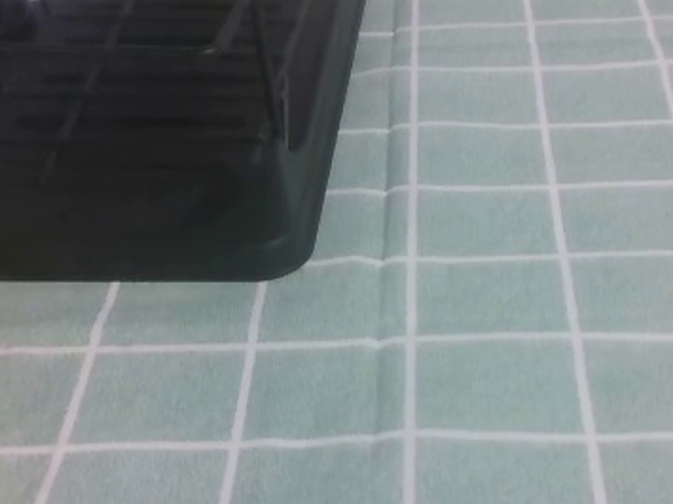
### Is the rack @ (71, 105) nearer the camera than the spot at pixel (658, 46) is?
yes

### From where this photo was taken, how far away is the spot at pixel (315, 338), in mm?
Its depth is about 339mm.

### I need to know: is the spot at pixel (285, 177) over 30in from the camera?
no

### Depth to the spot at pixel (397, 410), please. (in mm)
Close to 312mm.

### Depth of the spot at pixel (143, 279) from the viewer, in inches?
I'd estimate 14.6in.

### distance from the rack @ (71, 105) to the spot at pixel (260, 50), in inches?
Roughly 3.3in in a straight line.

